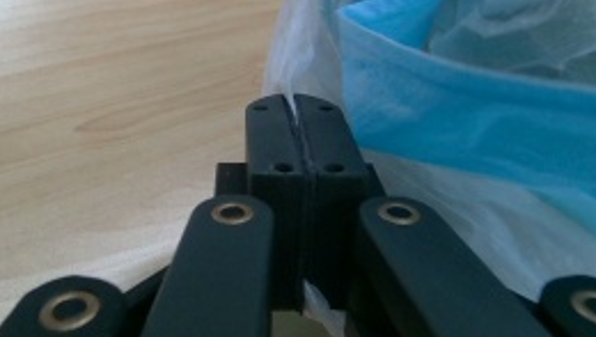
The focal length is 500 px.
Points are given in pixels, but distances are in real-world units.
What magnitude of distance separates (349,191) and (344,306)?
0.074 ft

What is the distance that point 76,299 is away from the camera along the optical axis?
0.202 ft

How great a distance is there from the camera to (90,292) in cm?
6.3

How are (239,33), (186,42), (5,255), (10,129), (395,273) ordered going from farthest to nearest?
(239,33), (186,42), (10,129), (5,255), (395,273)

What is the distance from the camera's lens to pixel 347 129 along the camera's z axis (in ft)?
0.348

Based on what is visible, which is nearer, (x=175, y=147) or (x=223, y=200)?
(x=223, y=200)

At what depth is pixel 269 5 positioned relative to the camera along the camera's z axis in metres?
0.399

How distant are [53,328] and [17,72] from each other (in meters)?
0.246

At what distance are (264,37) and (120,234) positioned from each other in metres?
0.200

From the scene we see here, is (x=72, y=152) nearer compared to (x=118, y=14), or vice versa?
(x=72, y=152)

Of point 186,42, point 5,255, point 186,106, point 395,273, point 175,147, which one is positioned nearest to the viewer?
point 395,273

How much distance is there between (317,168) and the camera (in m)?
0.089

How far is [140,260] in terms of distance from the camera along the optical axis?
228mm

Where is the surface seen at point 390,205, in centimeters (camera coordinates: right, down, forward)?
(1.5, 0.6, 8.2)

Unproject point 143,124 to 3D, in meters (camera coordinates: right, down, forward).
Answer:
(-0.088, -0.025, 0.273)

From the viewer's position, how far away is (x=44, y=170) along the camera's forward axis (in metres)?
0.231

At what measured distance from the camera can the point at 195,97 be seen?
30.4 centimetres

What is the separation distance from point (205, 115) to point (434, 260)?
0.244 meters

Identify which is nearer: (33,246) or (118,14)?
(33,246)

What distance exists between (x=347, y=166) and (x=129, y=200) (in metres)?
0.179

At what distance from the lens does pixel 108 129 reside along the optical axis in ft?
0.858

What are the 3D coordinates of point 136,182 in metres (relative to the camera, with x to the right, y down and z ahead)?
(-0.084, 0.007, 0.251)

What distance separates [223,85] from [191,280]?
26.9cm
